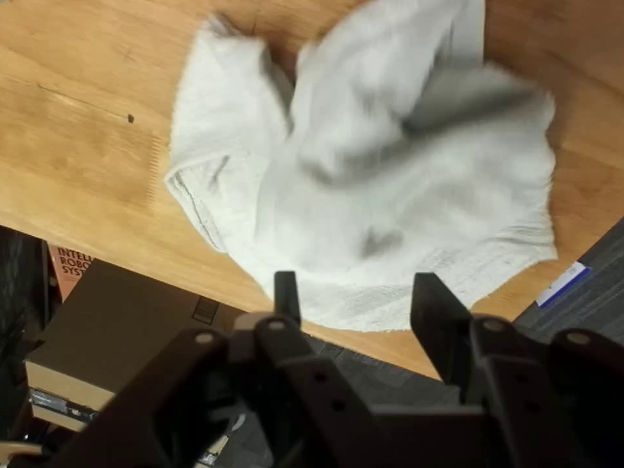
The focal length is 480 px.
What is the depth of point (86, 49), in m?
0.28
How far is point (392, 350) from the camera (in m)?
0.40
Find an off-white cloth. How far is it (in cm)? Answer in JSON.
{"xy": [333, 214], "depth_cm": 25.7}
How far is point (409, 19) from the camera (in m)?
0.23
